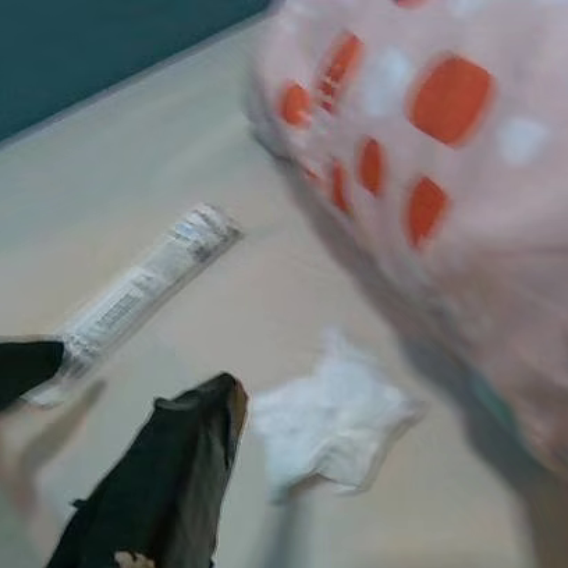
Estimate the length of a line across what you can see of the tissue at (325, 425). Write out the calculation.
Physical span ≈ 5.4 cm
Endpoints: (268, 481), (381, 372)
Apparent span = √((381 - 268)² + (481 - 372)²) = 157 px
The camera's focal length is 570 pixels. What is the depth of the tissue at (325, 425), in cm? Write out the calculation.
Distance from the camera = focal length × physical span / apparent span = 570 × 5.4 / 157 = 19.6 cm
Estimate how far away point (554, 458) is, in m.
0.130
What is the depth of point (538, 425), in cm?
12.6
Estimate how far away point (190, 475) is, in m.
0.077
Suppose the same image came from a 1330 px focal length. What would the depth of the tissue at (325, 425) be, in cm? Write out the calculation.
Distance from the camera = focal length × physical span / apparent span = 1330 × 5.4 / 157 = 45.7 cm
